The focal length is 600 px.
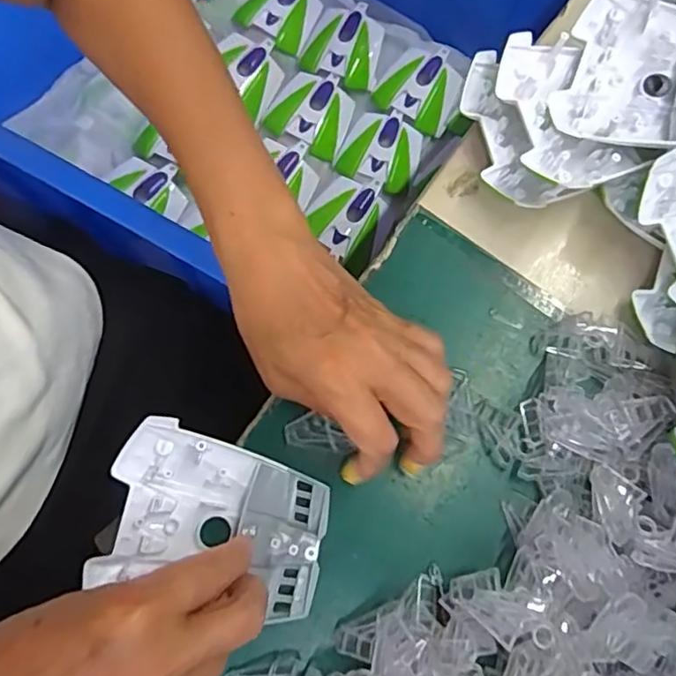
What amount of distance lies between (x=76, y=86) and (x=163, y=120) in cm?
50.0

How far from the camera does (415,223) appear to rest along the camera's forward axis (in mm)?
373

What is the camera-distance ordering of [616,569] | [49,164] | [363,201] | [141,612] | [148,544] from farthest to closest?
[363,201] → [49,164] → [148,544] → [616,569] → [141,612]

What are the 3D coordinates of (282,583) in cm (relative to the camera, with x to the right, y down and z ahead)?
(-2.8, 12.7, 32.1)

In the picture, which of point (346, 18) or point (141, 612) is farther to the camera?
point (346, 18)

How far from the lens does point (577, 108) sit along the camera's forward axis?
344 mm

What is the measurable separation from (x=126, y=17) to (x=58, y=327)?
0.206 metres

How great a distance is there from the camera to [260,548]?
0.323 metres

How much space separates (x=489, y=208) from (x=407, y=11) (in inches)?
18.69

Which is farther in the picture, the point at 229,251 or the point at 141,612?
the point at 229,251

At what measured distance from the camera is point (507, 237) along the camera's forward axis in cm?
36.8

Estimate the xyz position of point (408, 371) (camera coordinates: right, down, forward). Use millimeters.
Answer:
(35, 16, 293)

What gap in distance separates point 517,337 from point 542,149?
112mm

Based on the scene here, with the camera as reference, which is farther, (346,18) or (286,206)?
(346,18)

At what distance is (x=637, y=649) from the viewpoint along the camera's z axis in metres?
0.269

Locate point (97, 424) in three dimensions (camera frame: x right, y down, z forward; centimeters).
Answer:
(-22.0, 7.9, 57.4)

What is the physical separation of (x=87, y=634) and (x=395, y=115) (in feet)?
2.035

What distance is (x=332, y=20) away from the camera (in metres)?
0.710

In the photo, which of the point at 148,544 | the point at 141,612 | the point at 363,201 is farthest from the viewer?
the point at 363,201

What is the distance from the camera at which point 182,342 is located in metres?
0.609

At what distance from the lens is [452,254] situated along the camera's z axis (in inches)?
14.50

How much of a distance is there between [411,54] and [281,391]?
1.811 ft

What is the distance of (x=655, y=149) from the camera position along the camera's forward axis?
32.6 centimetres
